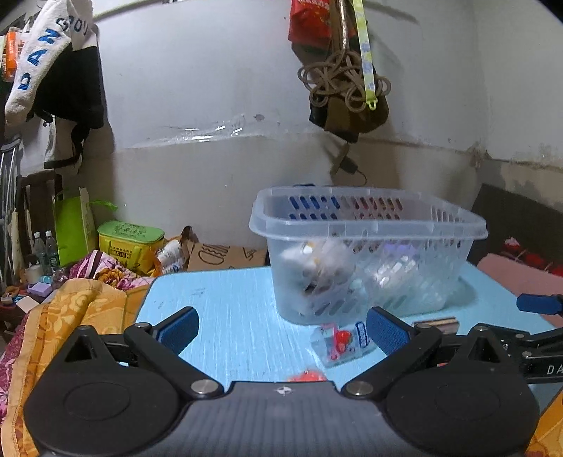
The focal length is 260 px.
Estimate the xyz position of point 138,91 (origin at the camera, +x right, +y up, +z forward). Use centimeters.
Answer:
(-57.0, 63.1, 79.6)

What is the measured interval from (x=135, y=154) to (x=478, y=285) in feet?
3.80

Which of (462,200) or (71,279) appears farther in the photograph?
(462,200)

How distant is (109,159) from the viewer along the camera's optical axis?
878mm

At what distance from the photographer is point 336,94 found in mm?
697

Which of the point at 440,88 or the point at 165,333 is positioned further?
the point at 440,88

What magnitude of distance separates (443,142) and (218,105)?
3.346ft

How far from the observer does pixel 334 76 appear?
0.68 metres

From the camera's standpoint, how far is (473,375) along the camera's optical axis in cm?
5.3

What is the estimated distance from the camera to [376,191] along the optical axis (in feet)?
1.28

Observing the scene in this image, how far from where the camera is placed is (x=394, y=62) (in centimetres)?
84.5

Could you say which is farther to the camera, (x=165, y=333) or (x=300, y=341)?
(x=300, y=341)

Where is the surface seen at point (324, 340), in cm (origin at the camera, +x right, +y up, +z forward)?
(4.0, -8.3, 22.7)

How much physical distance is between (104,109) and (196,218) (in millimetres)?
647

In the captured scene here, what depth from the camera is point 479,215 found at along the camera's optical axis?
103.7 centimetres

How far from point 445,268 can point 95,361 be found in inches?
12.74

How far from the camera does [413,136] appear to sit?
981 mm
